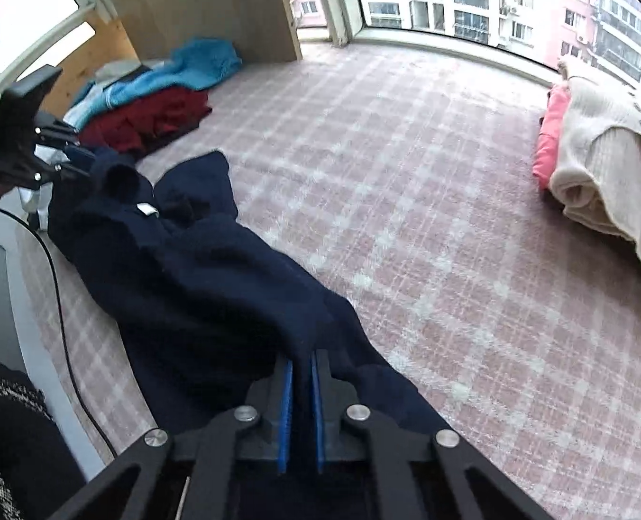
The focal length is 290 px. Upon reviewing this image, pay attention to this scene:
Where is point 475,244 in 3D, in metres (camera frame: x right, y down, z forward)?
(0.146, -0.017, 0.247)

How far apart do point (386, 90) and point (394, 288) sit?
1.096ft

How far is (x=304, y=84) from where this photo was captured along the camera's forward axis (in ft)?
1.491

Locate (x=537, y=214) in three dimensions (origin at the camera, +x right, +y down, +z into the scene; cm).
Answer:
(23.5, -5.3, 24.7)

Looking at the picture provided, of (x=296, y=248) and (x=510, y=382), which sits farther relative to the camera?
(x=296, y=248)

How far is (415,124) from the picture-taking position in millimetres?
344

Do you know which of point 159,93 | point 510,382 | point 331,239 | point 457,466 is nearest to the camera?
point 457,466

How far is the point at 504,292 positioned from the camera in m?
0.219

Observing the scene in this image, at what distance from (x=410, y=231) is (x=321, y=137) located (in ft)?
0.610

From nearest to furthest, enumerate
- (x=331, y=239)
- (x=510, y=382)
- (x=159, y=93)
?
1. (x=510, y=382)
2. (x=331, y=239)
3. (x=159, y=93)

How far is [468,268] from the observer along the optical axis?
0.779ft

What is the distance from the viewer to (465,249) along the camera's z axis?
0.247 metres

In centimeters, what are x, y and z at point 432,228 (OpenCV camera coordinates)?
(10.7, -3.1, 26.4)

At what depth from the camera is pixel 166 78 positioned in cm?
38.5

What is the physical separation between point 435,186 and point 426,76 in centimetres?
27.8

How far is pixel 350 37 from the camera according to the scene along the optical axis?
1.616 feet

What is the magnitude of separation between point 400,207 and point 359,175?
0.064 m

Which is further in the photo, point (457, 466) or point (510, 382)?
point (510, 382)

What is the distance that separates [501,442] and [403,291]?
15.6 centimetres

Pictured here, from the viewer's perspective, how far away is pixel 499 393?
0.594 feet

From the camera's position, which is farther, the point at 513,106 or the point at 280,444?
the point at 513,106

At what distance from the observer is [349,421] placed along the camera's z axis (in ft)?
0.224
